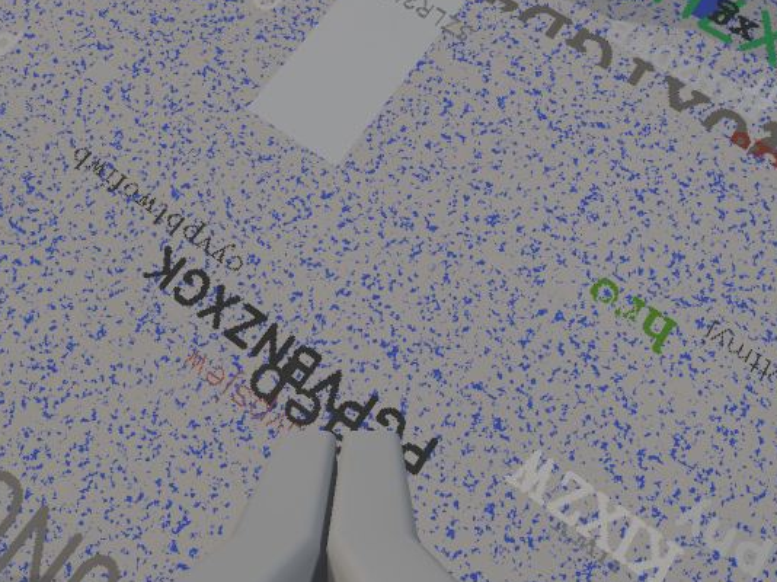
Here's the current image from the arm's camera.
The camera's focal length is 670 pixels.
<question>What's the distance between the gripper's fingertips and pixel (428, 70)?
Options: 84 cm | 39 cm | 18 cm | 8 cm</question>
<answer>18 cm</answer>
<question>Work out how much the end effector should move sideways and vertically to point at pixel (680, 523).
Options: right: 9 cm, down: 7 cm | left: 9 cm, down: 7 cm | left: 9 cm, up: 7 cm | right: 9 cm, up: 7 cm</question>
<answer>right: 9 cm, down: 7 cm</answer>
<question>How far ahead of the fingertips, along the gripper's axis, is pixel (680, 523)?
Options: 19 cm | 9 cm</question>
<answer>9 cm</answer>
